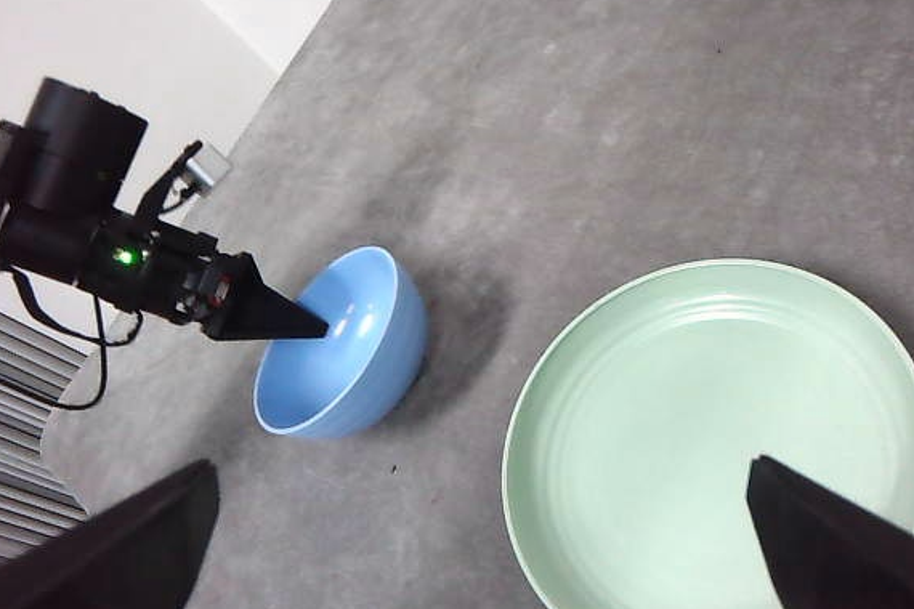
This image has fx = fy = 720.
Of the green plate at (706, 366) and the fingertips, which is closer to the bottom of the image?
the fingertips
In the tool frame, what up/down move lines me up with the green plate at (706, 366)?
down by 9.2 cm
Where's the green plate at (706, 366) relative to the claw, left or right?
right
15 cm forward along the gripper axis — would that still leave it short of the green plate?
yes
